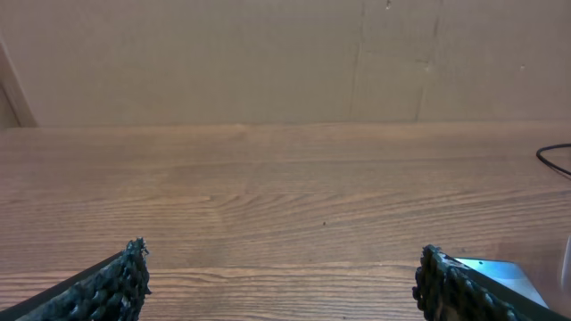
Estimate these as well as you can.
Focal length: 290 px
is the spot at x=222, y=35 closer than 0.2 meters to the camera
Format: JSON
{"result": false}
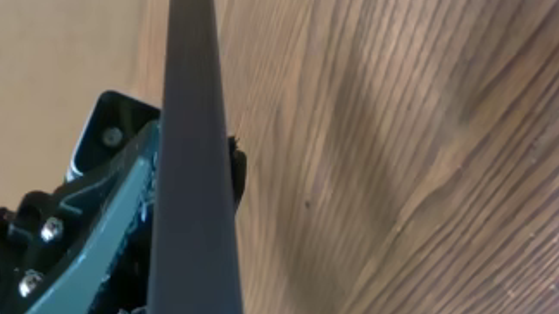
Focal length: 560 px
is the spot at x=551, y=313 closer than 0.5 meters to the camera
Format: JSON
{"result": true}
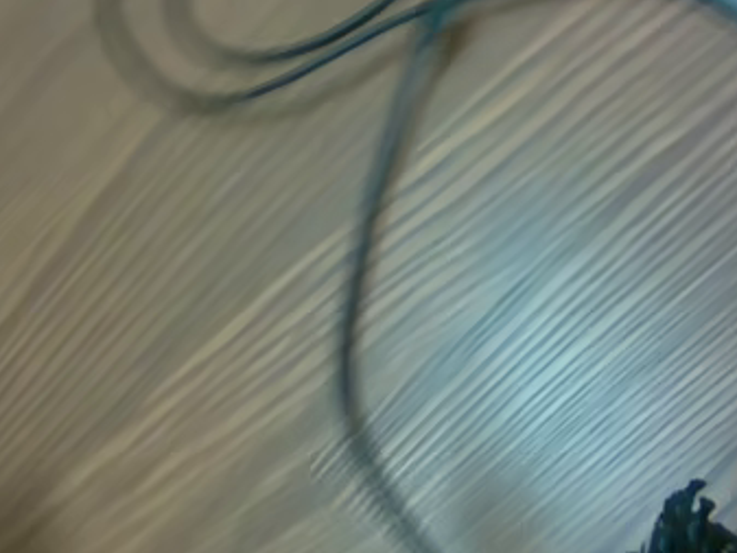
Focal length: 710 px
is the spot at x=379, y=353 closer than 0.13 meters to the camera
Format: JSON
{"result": false}
